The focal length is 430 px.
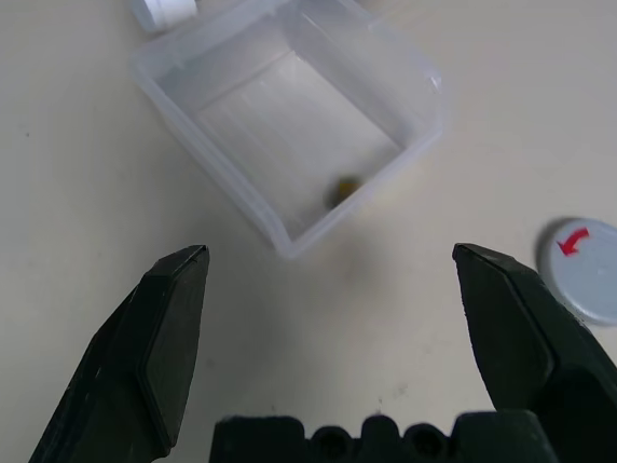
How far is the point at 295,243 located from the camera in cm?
19.4

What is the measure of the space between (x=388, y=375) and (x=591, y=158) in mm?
161

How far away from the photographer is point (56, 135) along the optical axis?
0.211m

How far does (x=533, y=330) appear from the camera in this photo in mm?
82

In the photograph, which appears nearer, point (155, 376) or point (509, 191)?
point (155, 376)

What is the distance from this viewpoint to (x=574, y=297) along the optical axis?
0.640ft

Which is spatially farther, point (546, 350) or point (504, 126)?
point (504, 126)

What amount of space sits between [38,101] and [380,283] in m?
0.198

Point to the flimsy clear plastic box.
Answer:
[289,122]

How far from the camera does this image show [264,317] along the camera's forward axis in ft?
0.599

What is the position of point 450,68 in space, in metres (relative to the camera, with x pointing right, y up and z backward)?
(0.082, 0.094, -0.247)

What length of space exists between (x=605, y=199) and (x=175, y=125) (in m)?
0.220

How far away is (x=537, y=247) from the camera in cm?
20.5

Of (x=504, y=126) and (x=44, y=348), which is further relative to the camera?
(x=504, y=126)

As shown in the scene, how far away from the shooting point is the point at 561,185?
220 mm

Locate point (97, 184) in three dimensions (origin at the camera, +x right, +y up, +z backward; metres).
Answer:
(-0.101, 0.023, -0.201)

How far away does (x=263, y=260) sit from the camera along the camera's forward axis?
193 millimetres

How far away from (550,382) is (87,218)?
190mm
